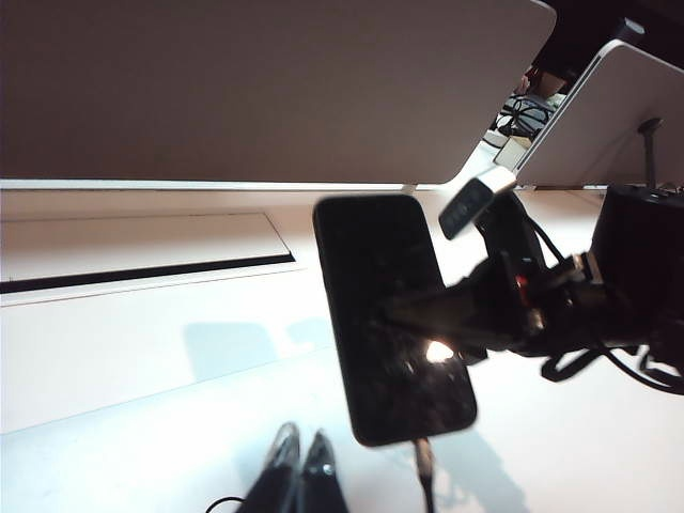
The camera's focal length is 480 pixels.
Prompt: Estimate how far from the lens the spot at pixel <321, 363> is.
A. 27.0 cm B. 46.4 cm C. 80.0 cm
Response: B

Prompt: Is the distance from the camera to the spot at pixel <626, 455> greater than the distance to the spot at pixel <105, 452>?
A. Yes B. No
Response: A

Prompt: Check whether the spot at pixel <485, 283> lies at a greater depth than the spot at pixel <119, 381>.
A. Yes B. No
Response: B

Prompt: i need the depth for the spot at pixel <424, 46>
A. 126.2 cm B. 59.7 cm C. 267.0 cm
Response: B

